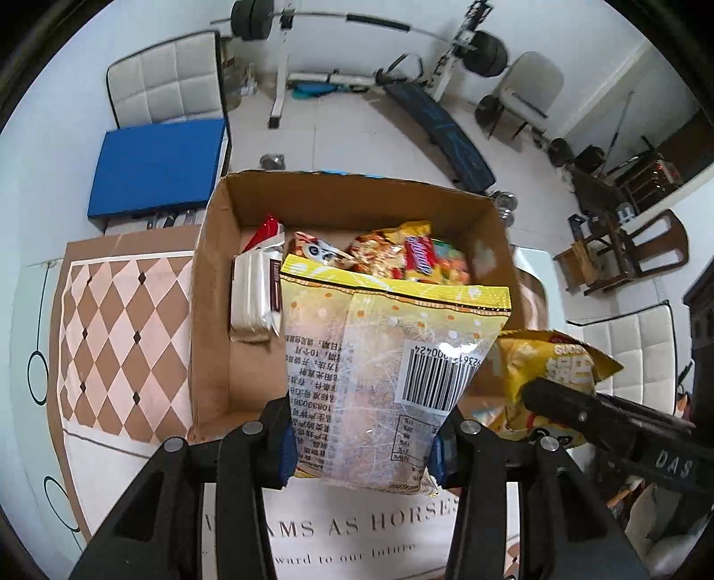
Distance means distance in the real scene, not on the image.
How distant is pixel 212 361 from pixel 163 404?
129mm

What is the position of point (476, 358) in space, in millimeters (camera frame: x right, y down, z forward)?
(34, 17, 74)

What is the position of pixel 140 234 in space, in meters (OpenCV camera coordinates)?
(-0.325, -0.099, 0.294)

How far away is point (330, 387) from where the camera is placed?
0.08 meters

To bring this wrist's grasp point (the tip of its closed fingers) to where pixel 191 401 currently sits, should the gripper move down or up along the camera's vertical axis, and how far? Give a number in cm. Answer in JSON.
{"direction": "down", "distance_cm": 4.4}

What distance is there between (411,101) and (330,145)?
0.56 meters

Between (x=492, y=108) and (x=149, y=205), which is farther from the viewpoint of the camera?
(x=492, y=108)

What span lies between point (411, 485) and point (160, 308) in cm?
34.5

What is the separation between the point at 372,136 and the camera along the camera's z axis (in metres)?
1.36

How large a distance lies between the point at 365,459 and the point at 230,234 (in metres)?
0.28

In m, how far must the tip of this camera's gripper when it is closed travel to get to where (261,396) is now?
0.20

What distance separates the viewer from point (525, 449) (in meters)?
0.07

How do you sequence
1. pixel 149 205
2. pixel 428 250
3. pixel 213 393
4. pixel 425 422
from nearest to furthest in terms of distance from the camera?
pixel 425 422 → pixel 213 393 → pixel 428 250 → pixel 149 205

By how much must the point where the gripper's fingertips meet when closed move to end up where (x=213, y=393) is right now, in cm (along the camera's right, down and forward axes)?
(-13.5, 5.0, 8.4)

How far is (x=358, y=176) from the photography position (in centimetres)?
25.5

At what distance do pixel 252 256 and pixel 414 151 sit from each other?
145.6 cm

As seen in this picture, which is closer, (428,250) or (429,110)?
(428,250)

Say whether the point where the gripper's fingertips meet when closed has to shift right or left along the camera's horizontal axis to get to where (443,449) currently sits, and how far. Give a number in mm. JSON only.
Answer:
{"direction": "right", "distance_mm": 25}

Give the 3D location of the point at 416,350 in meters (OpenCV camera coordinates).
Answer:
(0.016, 0.014, 0.077)

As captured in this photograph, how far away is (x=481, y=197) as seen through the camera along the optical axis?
0.29 meters

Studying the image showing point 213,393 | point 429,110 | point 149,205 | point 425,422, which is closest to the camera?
point 425,422

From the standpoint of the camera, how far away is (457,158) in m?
1.26

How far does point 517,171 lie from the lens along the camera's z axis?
61.39 inches

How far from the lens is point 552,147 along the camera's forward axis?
5.515 ft

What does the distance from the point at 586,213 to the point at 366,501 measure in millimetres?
2532

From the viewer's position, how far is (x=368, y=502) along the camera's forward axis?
0.28 meters

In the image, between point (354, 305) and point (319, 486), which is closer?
point (354, 305)
